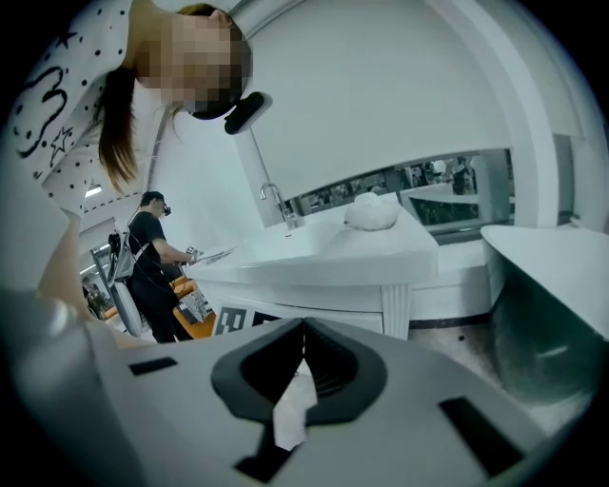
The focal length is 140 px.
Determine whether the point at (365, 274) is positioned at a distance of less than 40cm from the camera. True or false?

true

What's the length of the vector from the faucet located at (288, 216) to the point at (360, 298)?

56.6cm

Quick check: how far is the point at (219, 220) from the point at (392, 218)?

129.9cm

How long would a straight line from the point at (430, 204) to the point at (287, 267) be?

153.5cm

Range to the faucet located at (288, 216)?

72.1cm

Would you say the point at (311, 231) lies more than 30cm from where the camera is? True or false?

true

